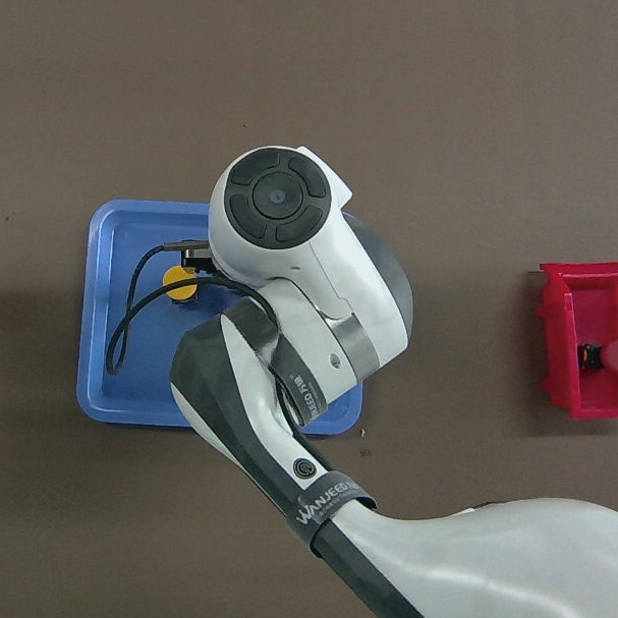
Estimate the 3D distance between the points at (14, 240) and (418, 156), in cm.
51.5
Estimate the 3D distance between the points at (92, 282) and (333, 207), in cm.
45.5
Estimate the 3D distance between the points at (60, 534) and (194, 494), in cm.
16.3
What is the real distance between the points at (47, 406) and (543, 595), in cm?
62.8
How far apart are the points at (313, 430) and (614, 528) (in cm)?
47.2
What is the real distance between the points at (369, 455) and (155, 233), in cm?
37.3
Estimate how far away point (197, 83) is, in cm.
88.4
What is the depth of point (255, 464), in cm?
43.7
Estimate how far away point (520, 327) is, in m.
0.848
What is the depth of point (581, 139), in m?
0.877
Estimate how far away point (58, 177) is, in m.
0.876
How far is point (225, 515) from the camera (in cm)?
82.1
